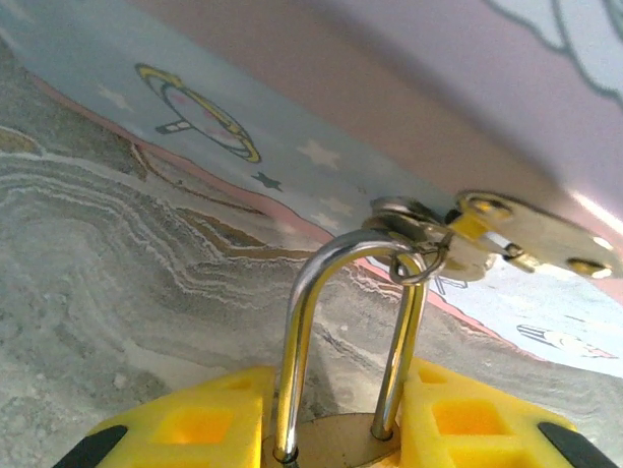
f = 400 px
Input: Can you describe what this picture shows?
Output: A yellow gripper reaches in from the bottom of the view, with a padlock between its two jaws. The lock's shiny shackle is by a metal clasp on a pastel pink and blue item printed with stars and little drawings. Behind it is a grey surface with swirling, marble-like bands and some brown streaks.
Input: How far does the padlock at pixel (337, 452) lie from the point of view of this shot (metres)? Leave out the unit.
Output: 0.076
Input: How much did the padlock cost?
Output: I can't tell its price from the photo.
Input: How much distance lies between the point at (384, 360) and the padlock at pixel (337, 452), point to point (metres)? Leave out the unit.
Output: 0.035
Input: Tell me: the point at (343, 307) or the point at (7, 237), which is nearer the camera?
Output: point at (7, 237)
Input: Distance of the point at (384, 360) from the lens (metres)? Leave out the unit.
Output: 0.107
